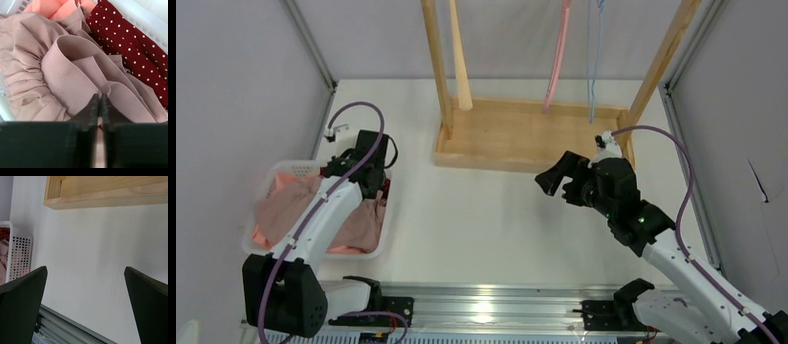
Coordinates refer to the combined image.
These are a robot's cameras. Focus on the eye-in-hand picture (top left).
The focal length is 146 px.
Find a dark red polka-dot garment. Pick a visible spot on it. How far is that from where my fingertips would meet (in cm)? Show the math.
Where the fingertips would meet: at (98, 95), depth: about 14.9 cm
Dark red polka-dot garment: at (148, 68), depth: about 19.0 cm
Forward = object depth - fingertip depth = 19.0 - 14.9 = 4.1 cm
Right of the fingertips: about 6.6 cm
Down from the fingertips: about -3.0 cm
Distance = sqrt(forward^2 + right^2 + down^2) = sqrt(4.1^2 + 6.6^2 + (-3.0)^2) = 8.3 cm
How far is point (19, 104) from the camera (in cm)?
18.0
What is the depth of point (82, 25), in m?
0.201
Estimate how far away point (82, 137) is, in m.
0.044
